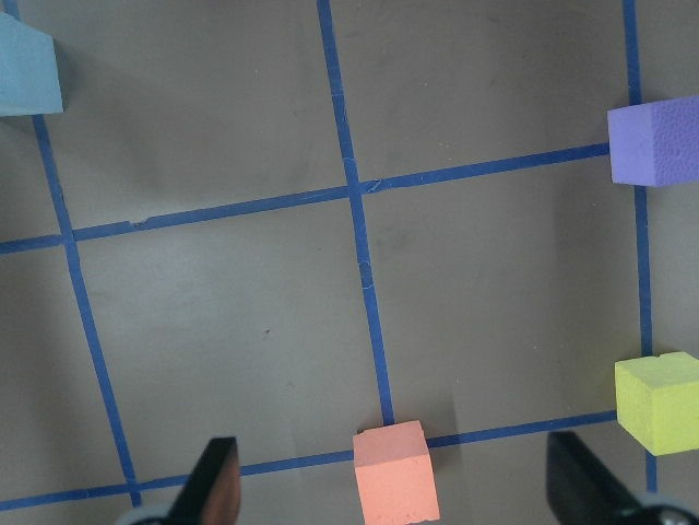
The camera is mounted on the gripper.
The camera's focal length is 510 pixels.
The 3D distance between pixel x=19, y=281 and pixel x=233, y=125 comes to 23.0 centimetres.
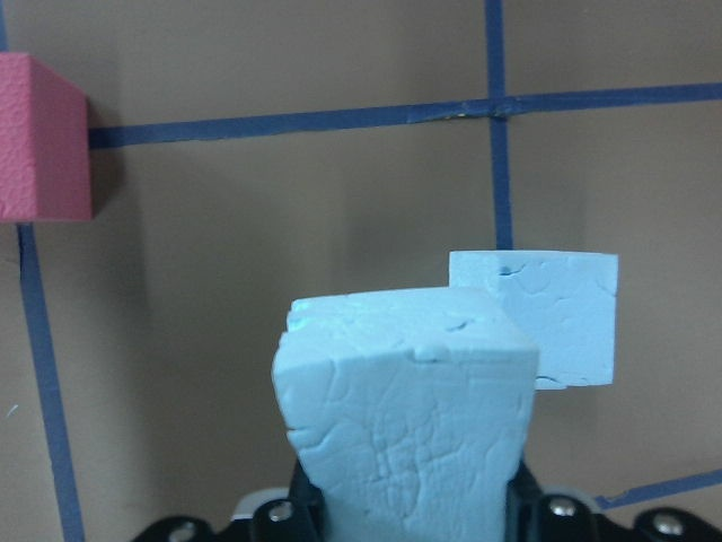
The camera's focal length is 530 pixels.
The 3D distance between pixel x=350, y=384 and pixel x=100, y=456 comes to 22.6 centimetres.
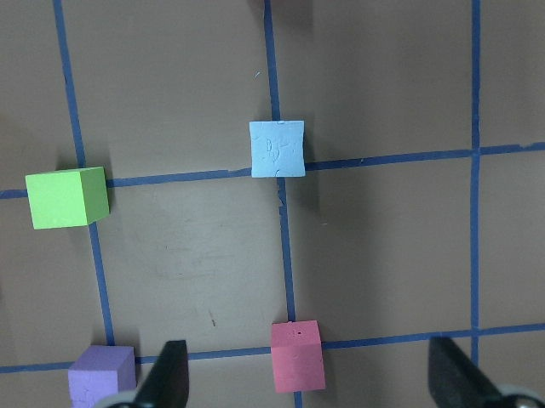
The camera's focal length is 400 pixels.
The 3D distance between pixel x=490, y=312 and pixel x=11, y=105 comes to 66.6 centimetres.
